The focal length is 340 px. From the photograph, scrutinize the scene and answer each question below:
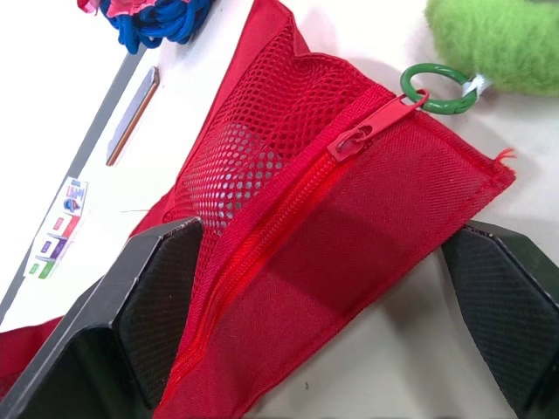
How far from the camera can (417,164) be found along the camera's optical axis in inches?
3.61

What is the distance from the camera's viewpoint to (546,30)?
0.280ft

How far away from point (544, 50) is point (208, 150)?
0.419 feet

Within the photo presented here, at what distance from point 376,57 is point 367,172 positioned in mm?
76

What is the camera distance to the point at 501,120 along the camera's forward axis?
0.311 feet

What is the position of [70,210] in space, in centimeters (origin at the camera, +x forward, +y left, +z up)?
(55.7, 34.7, -0.3)

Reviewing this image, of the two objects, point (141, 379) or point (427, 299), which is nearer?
point (141, 379)

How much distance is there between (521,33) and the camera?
89 millimetres

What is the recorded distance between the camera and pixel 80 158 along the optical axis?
79.1 cm

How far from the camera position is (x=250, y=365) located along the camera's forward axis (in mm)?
120

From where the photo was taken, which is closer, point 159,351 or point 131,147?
point 159,351

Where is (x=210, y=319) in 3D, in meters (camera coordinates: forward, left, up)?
(0.121, 0.025, -0.039)

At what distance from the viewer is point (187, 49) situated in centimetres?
40.6

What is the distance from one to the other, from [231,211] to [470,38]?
0.318 feet

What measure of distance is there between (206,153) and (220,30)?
224 mm

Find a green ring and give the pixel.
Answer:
(439, 90)

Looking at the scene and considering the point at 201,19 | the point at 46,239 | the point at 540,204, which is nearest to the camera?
the point at 540,204

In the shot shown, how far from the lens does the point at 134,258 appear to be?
0.069 meters
